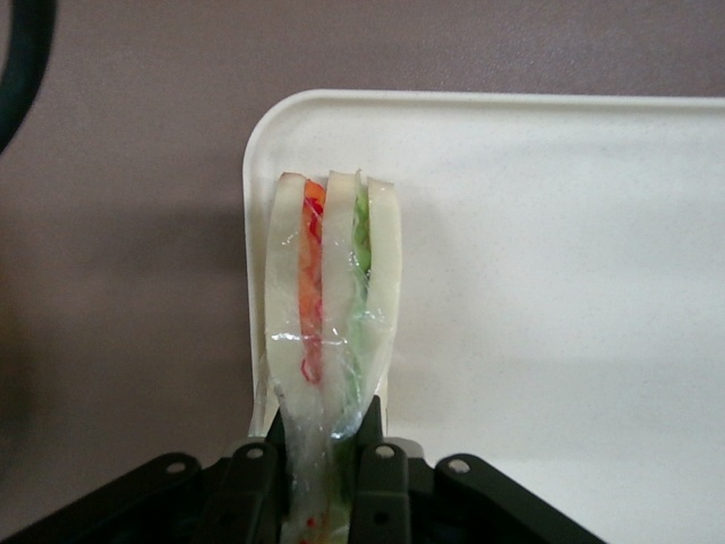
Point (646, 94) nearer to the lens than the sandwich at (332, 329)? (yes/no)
no

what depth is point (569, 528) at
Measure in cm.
approximately 8.8 cm

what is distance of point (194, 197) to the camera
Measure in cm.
approximately 20.3 cm

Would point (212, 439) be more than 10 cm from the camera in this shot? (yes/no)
yes

